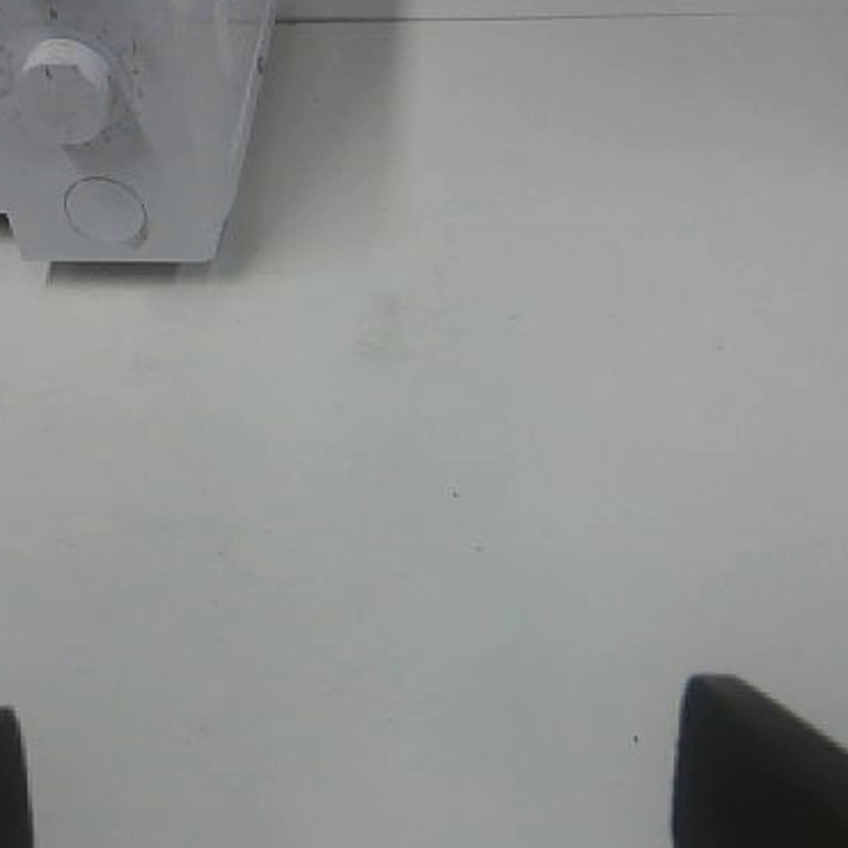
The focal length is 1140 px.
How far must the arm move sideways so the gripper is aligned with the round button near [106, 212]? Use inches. 3.6in left or so.
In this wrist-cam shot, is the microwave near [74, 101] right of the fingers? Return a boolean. False
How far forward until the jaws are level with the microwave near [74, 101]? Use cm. It's 37.4cm.
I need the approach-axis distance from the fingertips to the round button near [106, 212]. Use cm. About 41.9cm.
